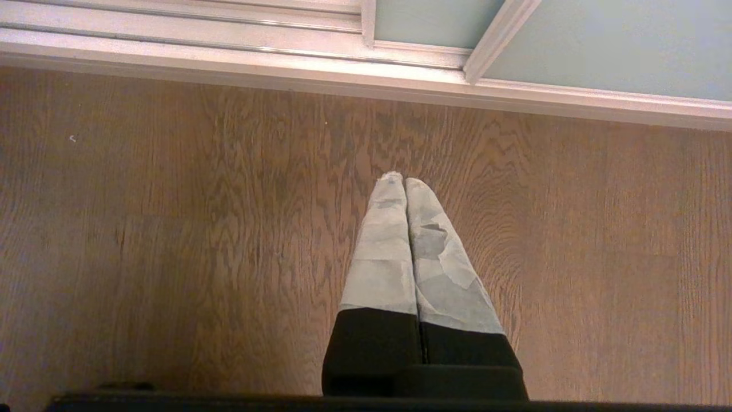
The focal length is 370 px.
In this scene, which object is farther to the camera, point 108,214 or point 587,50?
point 108,214

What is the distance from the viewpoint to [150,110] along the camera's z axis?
0.57 meters

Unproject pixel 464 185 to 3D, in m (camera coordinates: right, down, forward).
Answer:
(0.157, -0.037, 0.588)

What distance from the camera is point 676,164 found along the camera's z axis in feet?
2.00

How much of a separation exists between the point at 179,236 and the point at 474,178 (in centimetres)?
47.1

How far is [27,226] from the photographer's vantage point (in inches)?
22.02

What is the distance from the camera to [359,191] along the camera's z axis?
1.890ft

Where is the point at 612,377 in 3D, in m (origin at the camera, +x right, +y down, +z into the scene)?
(0.396, 0.273, 0.586)

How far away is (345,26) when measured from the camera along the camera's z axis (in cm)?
53.2

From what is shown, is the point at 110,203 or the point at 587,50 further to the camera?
the point at 110,203

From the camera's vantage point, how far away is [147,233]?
56.4 centimetres

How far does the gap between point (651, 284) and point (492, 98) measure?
401mm

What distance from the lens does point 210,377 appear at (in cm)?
55.7

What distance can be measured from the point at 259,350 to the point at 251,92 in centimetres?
39.9

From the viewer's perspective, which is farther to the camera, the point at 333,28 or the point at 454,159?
the point at 454,159

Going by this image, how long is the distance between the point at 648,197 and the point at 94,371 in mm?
918

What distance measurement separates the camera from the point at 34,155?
565 millimetres

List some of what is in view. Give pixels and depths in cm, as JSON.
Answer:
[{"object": "sliding wardrobe door", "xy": [617, 46], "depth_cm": 42.1}]
